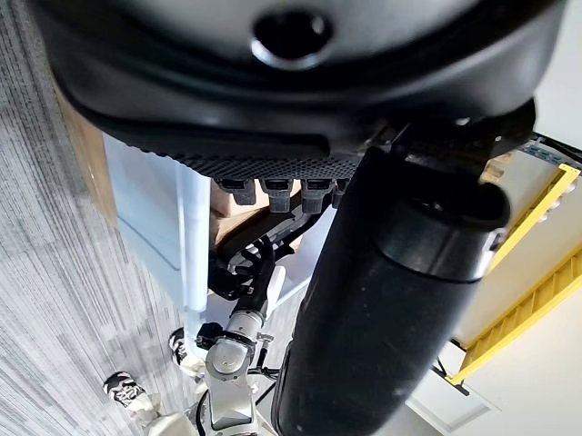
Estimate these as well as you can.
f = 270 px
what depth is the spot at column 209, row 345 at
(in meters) Somewhere near 0.389 meters.
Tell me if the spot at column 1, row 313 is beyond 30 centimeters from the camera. yes
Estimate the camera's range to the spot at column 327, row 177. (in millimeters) 108 millimeters from the camera.
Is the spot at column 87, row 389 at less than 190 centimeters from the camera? yes
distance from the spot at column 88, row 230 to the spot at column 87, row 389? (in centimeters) Best guess: 63.9 centimeters.
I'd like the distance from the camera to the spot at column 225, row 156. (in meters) I'd say 0.075 meters.
